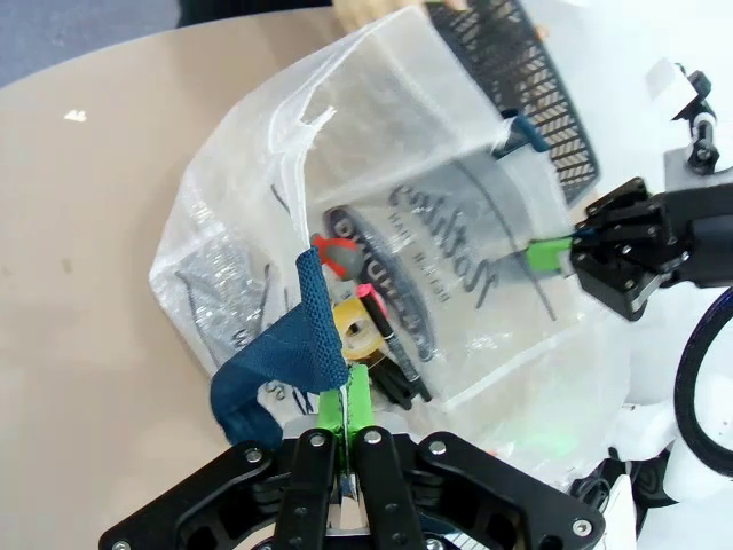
real distance the surface at (67,199) to the surface at (37,471) ... 24.4 cm
the surface at (22,264) vs the surface at (284,45) nearer camera ... The surface at (22,264)
direct distance the surface at (65,442)–the surface at (22,264) ... 16.0 cm
lens-to-surface at (217,55) distance ... 37.6 cm
the surface at (65,442) distance from lens ... 27.3 cm
camera depth of the surface at (37,471) ... 25.2 cm
